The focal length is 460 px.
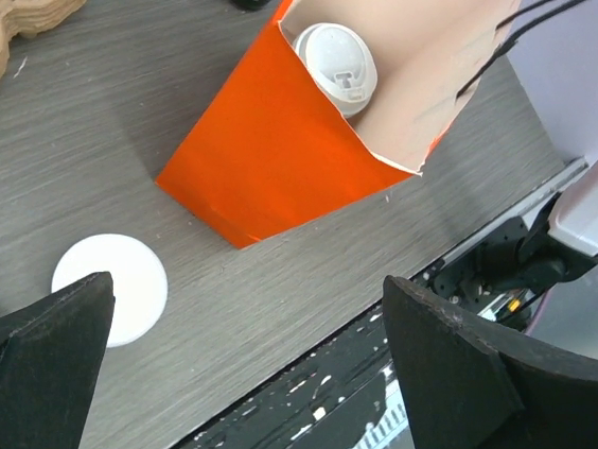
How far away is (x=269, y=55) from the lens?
0.23 metres

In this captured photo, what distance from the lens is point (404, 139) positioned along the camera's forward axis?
30.3 centimetres

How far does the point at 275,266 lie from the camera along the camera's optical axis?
0.48 meters

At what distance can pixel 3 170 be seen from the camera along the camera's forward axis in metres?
0.38

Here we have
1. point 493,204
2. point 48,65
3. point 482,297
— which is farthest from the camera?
point 493,204

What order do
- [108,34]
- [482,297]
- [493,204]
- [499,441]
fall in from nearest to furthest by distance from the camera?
[499,441], [108,34], [482,297], [493,204]

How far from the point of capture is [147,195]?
0.44 metres

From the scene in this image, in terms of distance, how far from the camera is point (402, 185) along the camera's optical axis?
59.4 centimetres

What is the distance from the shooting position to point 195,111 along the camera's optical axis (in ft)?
1.57

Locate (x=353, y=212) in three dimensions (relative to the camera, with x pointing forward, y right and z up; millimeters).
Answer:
(549, 63, 13)

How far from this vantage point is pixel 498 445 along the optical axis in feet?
0.27

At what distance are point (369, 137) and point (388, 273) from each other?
0.23 meters

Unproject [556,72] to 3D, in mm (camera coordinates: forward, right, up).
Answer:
(746, 394, 234)

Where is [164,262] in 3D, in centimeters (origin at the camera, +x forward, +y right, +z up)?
(43.0, -12.9, -3.7)

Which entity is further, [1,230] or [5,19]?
[1,230]

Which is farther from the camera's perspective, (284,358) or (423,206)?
(423,206)

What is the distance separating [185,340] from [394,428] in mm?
255

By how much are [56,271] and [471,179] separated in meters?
0.54

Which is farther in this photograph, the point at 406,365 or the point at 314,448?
the point at 314,448

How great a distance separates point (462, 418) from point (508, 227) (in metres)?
0.61

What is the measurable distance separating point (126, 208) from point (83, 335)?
0.33m

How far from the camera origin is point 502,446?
8.2 centimetres

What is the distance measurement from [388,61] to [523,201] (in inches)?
14.15
